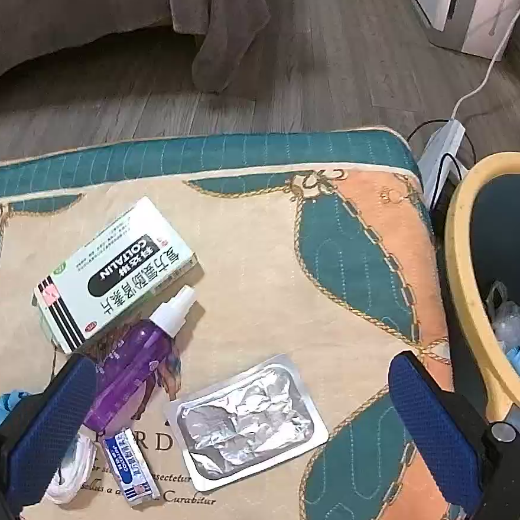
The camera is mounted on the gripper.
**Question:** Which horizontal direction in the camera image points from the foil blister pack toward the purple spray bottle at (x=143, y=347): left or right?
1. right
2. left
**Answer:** 2.

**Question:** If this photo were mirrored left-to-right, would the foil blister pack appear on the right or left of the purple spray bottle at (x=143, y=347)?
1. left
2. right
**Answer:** 1.

